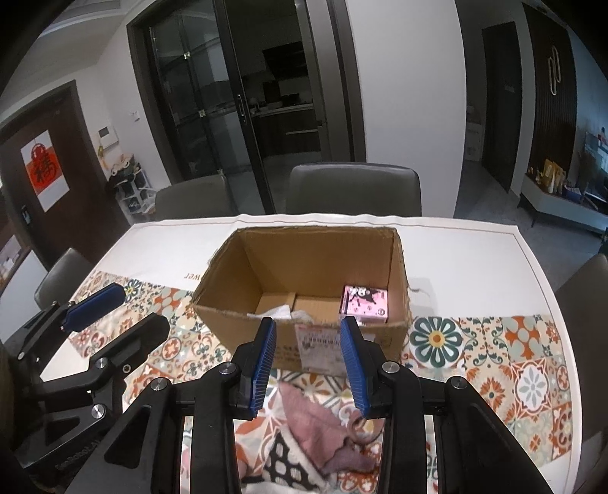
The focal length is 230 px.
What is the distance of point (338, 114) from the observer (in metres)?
1.207

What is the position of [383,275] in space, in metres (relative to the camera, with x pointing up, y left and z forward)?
(-0.020, -0.113, 0.333)

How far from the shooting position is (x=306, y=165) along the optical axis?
2.015 ft

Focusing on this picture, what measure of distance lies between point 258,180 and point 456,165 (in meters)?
1.320

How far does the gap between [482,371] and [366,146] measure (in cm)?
123.3

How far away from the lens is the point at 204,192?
27.98 inches

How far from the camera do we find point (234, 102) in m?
1.232

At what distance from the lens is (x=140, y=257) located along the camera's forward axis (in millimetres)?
625

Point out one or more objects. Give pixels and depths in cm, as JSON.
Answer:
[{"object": "counter", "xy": [475, 266], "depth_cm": 39.2}, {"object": "cardboard box", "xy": [304, 342], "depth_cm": 22.7}]

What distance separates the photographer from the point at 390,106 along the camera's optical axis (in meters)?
0.970

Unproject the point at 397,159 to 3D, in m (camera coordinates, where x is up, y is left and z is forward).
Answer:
(0.583, -0.509, 1.171)

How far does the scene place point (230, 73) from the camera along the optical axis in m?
1.053

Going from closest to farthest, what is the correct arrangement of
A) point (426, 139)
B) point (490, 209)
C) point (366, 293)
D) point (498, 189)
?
1. point (366, 293)
2. point (426, 139)
3. point (490, 209)
4. point (498, 189)

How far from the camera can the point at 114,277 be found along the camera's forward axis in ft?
1.875

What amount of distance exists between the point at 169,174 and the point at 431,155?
75.55 inches

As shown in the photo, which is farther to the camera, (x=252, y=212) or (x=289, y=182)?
(x=252, y=212)

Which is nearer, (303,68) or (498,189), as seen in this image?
(498,189)

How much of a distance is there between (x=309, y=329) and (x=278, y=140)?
3437mm
